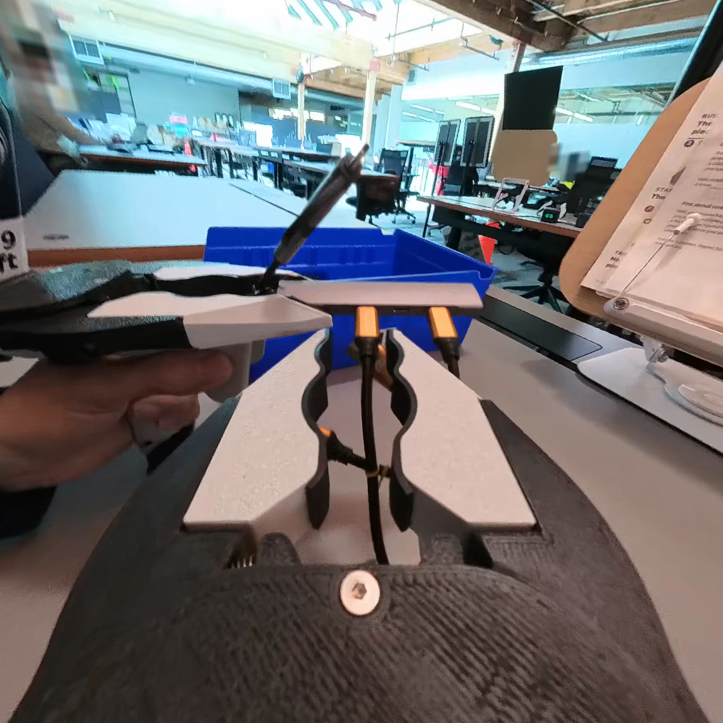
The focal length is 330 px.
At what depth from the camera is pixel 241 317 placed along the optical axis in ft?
0.477

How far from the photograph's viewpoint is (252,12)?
16.259 ft

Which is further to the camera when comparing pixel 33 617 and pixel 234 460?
pixel 33 617

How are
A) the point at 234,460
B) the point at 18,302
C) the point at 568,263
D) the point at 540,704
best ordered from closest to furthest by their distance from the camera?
the point at 540,704 → the point at 234,460 → the point at 18,302 → the point at 568,263

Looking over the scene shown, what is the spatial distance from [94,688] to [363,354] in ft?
0.369

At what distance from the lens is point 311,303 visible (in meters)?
0.160

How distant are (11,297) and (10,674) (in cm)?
15.7

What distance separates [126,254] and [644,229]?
70.8 cm

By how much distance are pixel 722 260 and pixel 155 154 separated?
3.324 m

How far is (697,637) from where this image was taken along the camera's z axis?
0.175 metres

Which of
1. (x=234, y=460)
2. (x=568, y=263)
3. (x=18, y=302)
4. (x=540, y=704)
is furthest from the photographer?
(x=568, y=263)

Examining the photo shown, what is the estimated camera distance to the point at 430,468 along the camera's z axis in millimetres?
73

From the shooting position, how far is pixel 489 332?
0.474 metres

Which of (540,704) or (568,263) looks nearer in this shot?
(540,704)

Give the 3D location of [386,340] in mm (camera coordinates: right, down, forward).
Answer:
(10, -8, 127)

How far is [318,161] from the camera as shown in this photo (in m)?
4.020

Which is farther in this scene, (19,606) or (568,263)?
(568,263)

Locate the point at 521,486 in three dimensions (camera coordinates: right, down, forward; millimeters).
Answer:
(34, 26, 70)

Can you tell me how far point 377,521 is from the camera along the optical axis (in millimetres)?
141

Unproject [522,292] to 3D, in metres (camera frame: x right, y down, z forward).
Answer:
(1.378, -0.588, 2.847)

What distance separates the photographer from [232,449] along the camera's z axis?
0.077m

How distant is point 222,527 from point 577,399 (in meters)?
0.389
